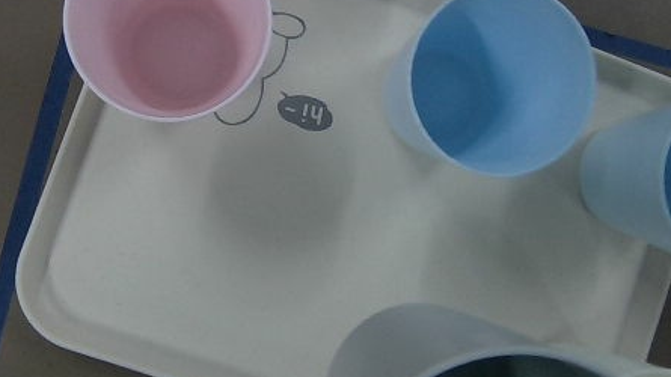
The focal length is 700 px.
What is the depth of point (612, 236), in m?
0.363
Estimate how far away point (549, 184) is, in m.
0.361
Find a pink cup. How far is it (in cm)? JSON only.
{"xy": [166, 5], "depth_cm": 34.2}
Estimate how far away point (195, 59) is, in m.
0.344
